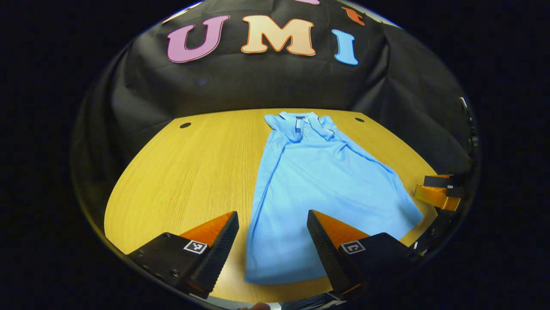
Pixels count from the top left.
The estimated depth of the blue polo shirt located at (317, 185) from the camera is 249 millimetres.
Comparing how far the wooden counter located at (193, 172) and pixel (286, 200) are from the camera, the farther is the wooden counter located at (193, 172).
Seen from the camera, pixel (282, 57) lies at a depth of 457 millimetres.
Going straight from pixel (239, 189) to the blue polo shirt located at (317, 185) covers 148 millimetres.
